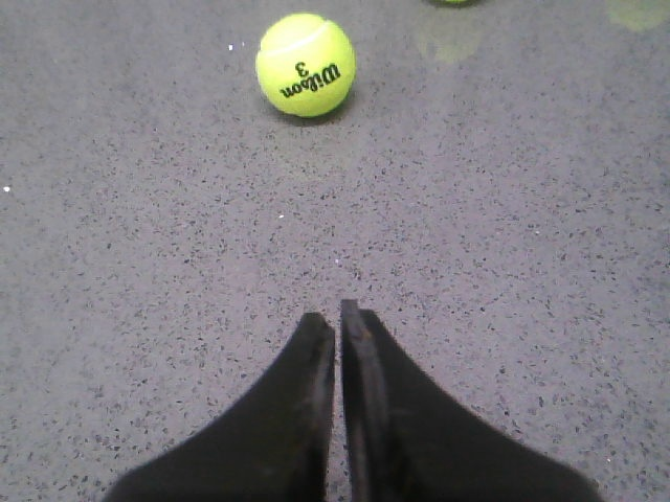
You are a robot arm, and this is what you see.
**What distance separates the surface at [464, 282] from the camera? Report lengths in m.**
I'd estimate 0.268m.

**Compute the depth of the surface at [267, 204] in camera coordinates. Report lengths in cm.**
31.4cm from the camera.

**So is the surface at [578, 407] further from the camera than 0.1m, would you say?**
Yes.

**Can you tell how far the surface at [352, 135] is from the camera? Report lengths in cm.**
35.4cm, roughly.

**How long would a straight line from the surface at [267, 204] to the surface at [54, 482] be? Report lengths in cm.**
Close to 17.3cm.

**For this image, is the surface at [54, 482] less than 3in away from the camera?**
No.

